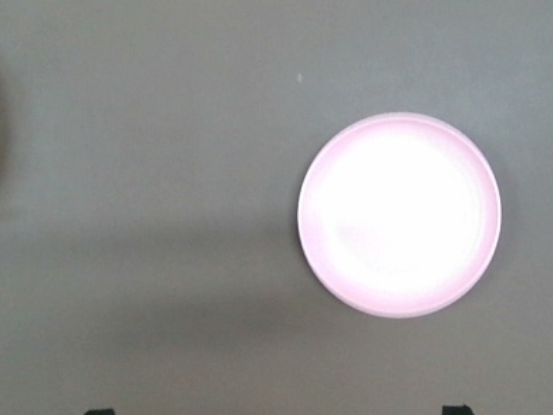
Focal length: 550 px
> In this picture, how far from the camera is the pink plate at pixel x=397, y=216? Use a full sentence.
The distance between the lens and the pink plate at pixel x=397, y=216 is 542 millimetres.
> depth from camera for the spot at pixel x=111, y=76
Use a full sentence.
The spot at pixel x=111, y=76 sits 580 millimetres from the camera.
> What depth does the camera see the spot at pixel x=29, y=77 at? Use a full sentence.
The camera's distance to the spot at pixel x=29, y=77 comes out to 592 millimetres.
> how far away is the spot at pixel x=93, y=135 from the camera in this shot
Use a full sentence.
From where the picture was taken, the spot at pixel x=93, y=135 is about 587 millimetres away.
